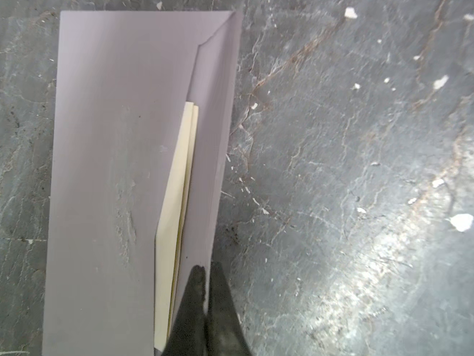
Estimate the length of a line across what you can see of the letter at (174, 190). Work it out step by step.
Real size ≈ 13.9 cm
Edge pixels: (154, 349), (186, 102)
Size in the image = √((186 − 154)² + (349 − 102)²) = 249 px
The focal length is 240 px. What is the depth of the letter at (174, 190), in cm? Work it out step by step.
Depth = focal length × real size / size in the image = 240 × 13.9 / 249 = 13.4 cm
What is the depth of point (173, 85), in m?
0.142
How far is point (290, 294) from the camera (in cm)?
12.2
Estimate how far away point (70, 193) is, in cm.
16.6
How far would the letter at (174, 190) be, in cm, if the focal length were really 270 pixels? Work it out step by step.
Depth = focal length × real size / size in the image = 270 × 13.9 / 249 = 15.1 cm
